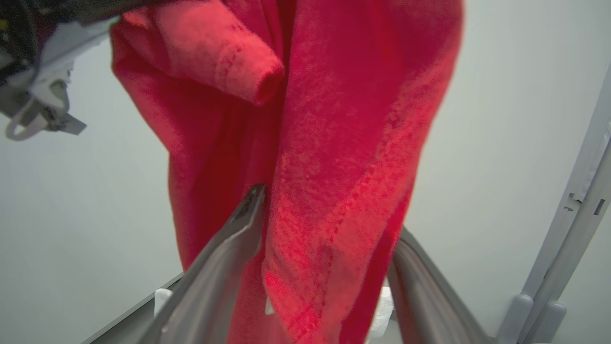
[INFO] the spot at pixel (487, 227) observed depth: 54 cm
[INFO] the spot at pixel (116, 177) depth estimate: 55 cm
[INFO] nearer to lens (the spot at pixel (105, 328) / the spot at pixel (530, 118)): The spot at pixel (530, 118)
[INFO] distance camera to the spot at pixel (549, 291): 51 cm
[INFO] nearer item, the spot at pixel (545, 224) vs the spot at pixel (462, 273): The spot at pixel (545, 224)
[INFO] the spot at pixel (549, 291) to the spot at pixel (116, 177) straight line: 106 cm
